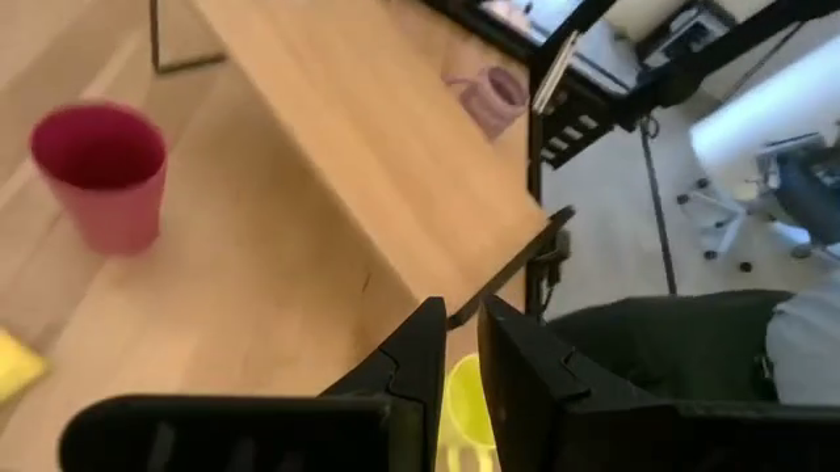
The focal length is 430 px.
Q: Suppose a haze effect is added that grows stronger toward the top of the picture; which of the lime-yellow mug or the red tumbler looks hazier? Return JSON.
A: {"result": "the red tumbler"}
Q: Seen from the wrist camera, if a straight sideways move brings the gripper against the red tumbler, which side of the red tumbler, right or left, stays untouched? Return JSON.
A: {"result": "left"}
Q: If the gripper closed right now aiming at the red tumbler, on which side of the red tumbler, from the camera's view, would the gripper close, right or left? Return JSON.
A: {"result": "right"}
